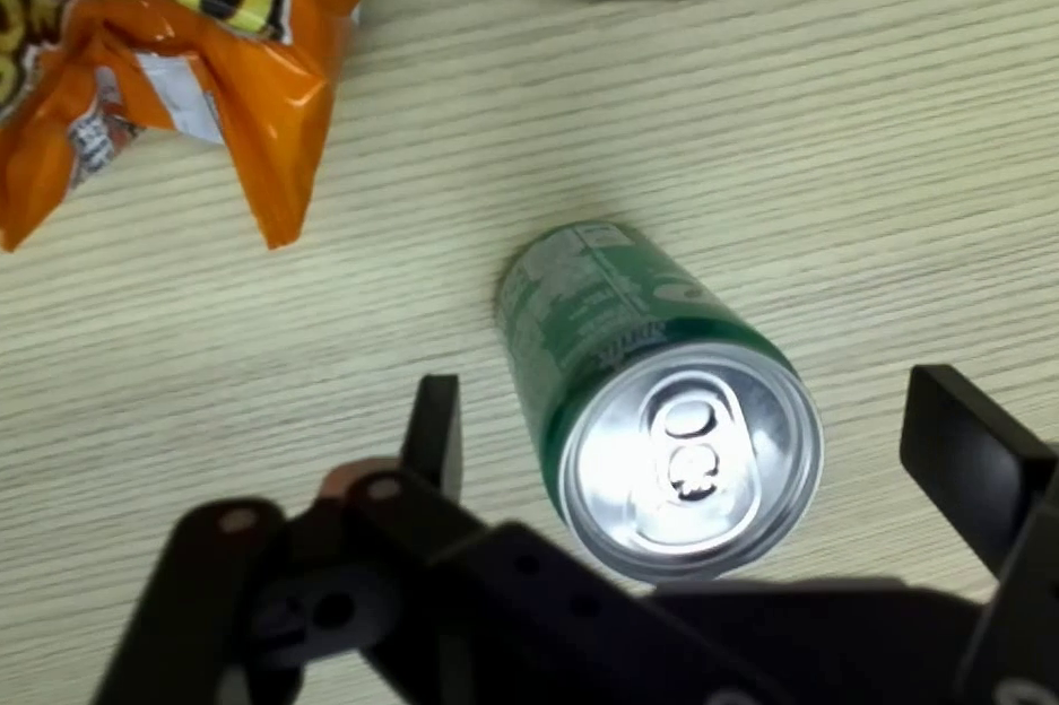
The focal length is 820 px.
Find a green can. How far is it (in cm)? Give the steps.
Location: (600, 320)
Edges: (530, 434), (785, 356)
Size in pixels = √((785 − 530)² + (434 − 356)²) = 267 px
Real size ≈ 5.3 cm
Distance = focal length × real size / size in pixels = 820 × 5.3 / 267 = 16.3 cm
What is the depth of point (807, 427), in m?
0.164
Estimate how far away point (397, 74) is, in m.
0.227
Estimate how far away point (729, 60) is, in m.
0.240
